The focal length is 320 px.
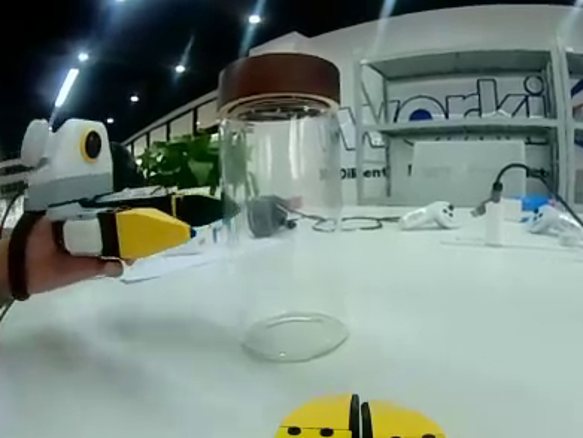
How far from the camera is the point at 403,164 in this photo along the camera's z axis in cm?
260.7

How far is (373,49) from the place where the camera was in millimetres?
2702

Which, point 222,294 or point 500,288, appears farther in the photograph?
point 222,294

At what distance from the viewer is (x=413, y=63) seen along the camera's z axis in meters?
2.112

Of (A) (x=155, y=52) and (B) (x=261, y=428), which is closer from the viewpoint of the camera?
(B) (x=261, y=428)

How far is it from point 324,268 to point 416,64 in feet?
8.144

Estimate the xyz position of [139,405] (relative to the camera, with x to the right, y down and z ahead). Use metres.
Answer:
(-0.092, 0.097, 0.139)

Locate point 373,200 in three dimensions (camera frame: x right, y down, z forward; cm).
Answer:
(68.0, -16.0, 258.3)

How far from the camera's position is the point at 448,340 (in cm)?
17.4

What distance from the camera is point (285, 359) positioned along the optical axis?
17.9 centimetres

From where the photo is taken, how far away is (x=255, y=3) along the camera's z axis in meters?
2.629

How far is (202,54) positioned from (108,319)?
4209 millimetres

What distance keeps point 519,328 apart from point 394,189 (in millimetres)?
2644

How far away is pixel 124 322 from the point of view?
0.257 meters

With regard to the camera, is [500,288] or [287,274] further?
[500,288]

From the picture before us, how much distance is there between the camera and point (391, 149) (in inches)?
104.89

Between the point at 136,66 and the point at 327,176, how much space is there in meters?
4.582
